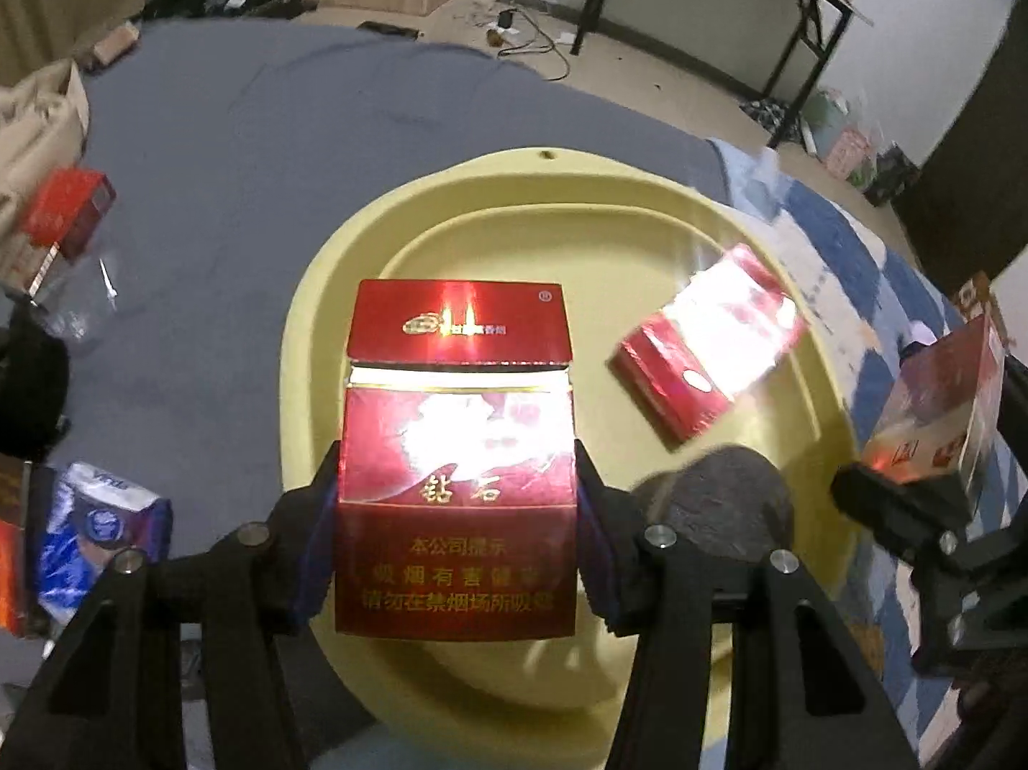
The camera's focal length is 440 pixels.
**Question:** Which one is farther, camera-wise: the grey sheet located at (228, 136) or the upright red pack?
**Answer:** the grey sheet

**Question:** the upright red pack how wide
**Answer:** 1.9 inches

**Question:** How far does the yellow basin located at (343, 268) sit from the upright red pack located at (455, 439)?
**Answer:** 3.5 inches

